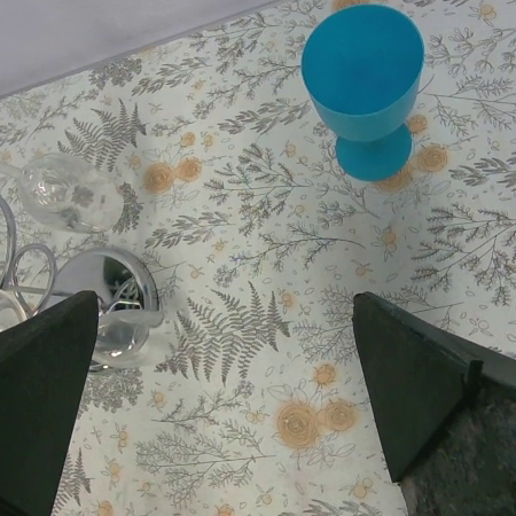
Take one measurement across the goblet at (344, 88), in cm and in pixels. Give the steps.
Real span ~ 7.5 cm
Edge pixels: (305, 83), (414, 98)
Span in pixels = sqrt((414 - 305)**2 + (98 - 83)**2) = 110 px
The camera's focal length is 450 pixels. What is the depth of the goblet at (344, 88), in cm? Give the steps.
Depth = focal length * real span / span in pixels = 450 * 7.5 / 110 = 30.7 cm
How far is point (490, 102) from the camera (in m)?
0.43
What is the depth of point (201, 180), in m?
0.52
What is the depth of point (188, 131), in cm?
53.9
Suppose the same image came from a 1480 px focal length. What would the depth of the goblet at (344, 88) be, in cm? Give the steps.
Depth = focal length * real span / span in pixels = 1480 * 7.5 / 110 = 100.9 cm
